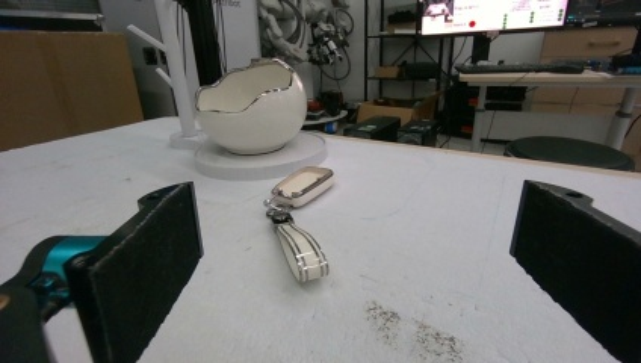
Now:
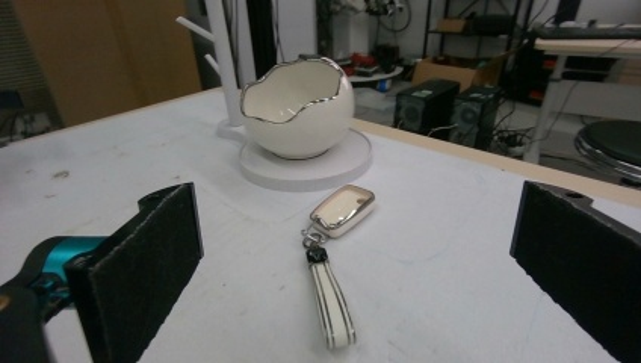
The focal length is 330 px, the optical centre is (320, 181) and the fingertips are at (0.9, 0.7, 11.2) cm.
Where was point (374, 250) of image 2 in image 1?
[337, 213]
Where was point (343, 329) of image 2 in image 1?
[316, 262]
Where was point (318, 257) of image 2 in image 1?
[283, 219]
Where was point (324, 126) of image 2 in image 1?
[278, 117]
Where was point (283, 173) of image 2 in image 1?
[241, 164]
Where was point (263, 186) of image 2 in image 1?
[222, 178]
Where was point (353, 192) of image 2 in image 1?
[312, 173]
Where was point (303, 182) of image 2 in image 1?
[262, 169]
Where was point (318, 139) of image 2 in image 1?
[273, 132]
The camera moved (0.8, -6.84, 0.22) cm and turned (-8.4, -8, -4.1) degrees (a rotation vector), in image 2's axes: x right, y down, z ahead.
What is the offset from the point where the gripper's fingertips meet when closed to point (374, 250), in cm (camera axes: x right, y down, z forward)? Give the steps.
Match in image 1: (337, 213)
Lens distortion: small
Without the rotation = (337, 213) rotated by (8.4, 8, 4.1) degrees = (383, 167)
Parallax in y = 167 − 250 = -83 px
Pixels from centre = 167 − 181 = -14 px
Depth = (focal length × move down − pixels from centre × move ahead) / parallax = (330 × (-6.84) − (-14) × 0.22) / (-83) = (-2257.2 − (-3.08)) / (-83) = -2254.12 / (-83) = 27.2 cm
Right of the camera = (x − centre x) × depth / focal length = (374 − 320) × 27.2 / 330 = 4.5 cm
Down from the camera = (y − centre y) × depth / focal length = (250 − 181) × 27.2 / 330 = 5.7 cm
Offset = (right, down, depth) − fingertips = (4.5, 5.7, 27.2) − (0.9, 0.7, 11.2) = (3.6, 5.0, 16.0) cm
Between the fingers? no
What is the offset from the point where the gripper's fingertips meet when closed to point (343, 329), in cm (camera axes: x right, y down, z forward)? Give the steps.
Match in image 1: (316, 262)
Lens distortion: small
Without the rotation = (316, 262) rotated by (8.4, 8, 4.1) degrees = (358, 214)
Parallax in y = 214 − 329 = -115 px
Pixels from centre = 214 − 181 = 33 px
Depth = (focal length × move down − pixels from centre × move ahead) / parallax = (330 × (-6.84) − 33 × 0.22) / (-115) = (-2257.2 − 7.26) / (-115) = -2264.46 / (-115) = 19.7 cm
Right of the camera = (x − centre x) × depth / focal length = (343 − 320) × 19.7 / 330 = 1.4 cm
Down from the camera = (y − centre y) × depth / focal length = (329 − 181) × 19.7 / 330 = 8.8 cm
Offset = (right, down, depth) − fingertips = (1.4, 8.8, 19.7) − (0.9, 0.7, 11.2) = (0.5, 8.1, 8.5) cm
Between the fingers? no
